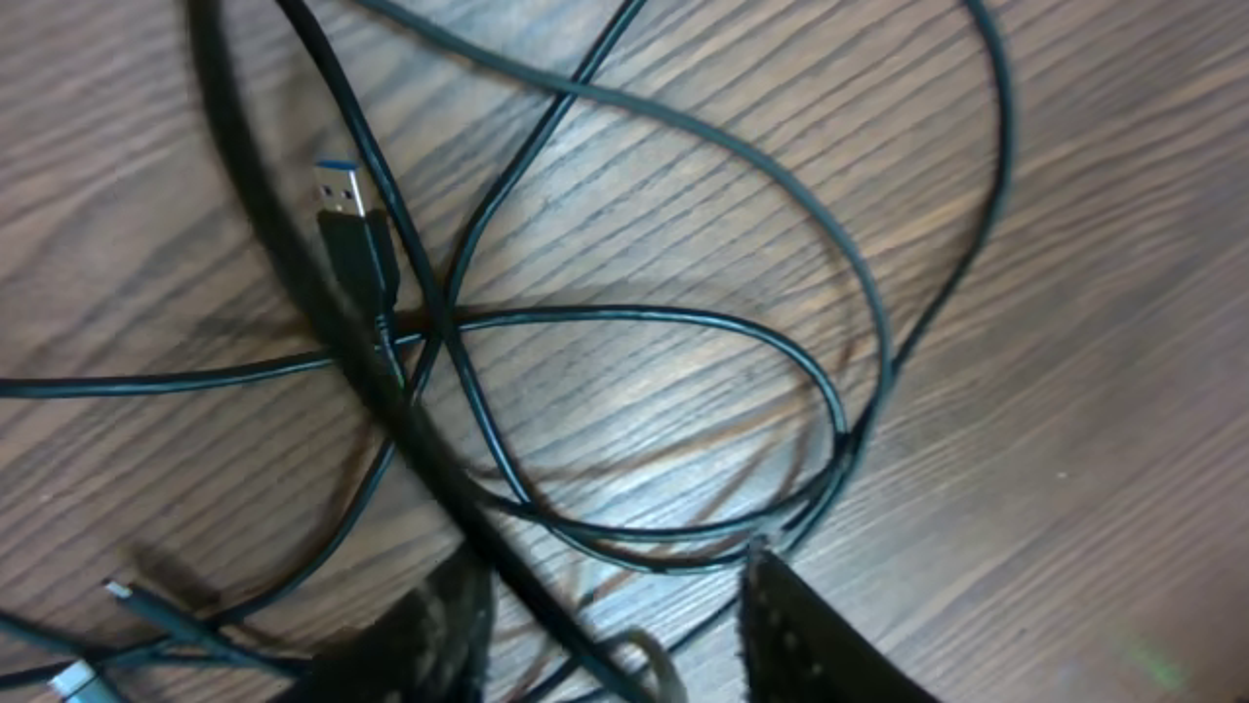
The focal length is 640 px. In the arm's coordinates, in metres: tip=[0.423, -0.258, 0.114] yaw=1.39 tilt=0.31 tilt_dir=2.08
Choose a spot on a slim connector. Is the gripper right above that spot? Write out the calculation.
Slim connector: at (120, 590)
Where the gripper would land: (537, 363)
Error right in the picture ≈ -0.132 m
Error up in the picture ≈ -0.068 m
Picture right, in the arm's axes = (cos(yaw), sin(yaw)) = (cos(1.39), sin(1.39)) = (0.180, 0.984)
Picture up, in the arm's axes = (-sin(yaw), cos(yaw)) = (-0.984, 0.180)
Move = error right · picture right + error up · picture up = -0.132 · (0.180, 0.984) + (-0.068) · (-0.984, 0.180) = (0.043, -0.142) m
New position = tip + move = (0.423, -0.258) + (0.043, -0.142) = (0.466, -0.400) m
Distance to move = √(0.043² + (-0.142)²) = 0.148 m
Lined up (within 0.02 m)? 0.148 ≥ 0.02, so no
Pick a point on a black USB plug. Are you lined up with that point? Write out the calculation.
Black USB plug: at (352, 206)
Where the gripper would land: (537, 363)
Error right in the picture ≈ -0.048 m
Error up in the picture ≈ 0.051 m
Picture right, in the arm's axes = (cos(yaw), sin(yaw)) = (cos(1.39), sin(1.39)) = (0.180, 0.984)
Picture up, in the arm's axes = (-sin(yaw), cos(yaw)) = (-0.984, 0.180)
Move = error right · picture right + error up · picture up = -0.048 · (0.180, 0.984) + 0.051 · (-0.984, 0.180) = (-0.059, -0.038) m
New position = tip + move = (0.423, -0.258) + (-0.059, -0.038) = (0.364, -0.296) m
Distance to move = √((-0.059)² + (-0.038)²) = 0.070 m
Lined up (within 0.02 m)? 0.070 ≥ 0.02, so no
